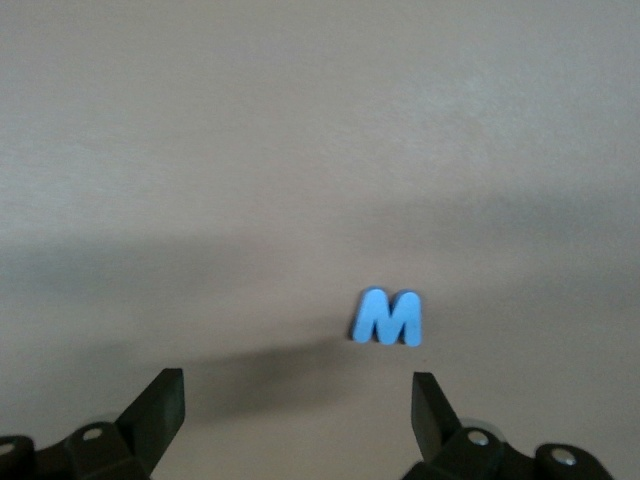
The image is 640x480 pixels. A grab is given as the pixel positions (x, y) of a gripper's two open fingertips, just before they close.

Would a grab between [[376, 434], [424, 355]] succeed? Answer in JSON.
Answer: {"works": false, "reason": "misses"}

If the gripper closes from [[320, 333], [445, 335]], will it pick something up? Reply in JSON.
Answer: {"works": true}

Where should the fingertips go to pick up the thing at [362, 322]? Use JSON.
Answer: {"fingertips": [[381, 358], [390, 268]]}

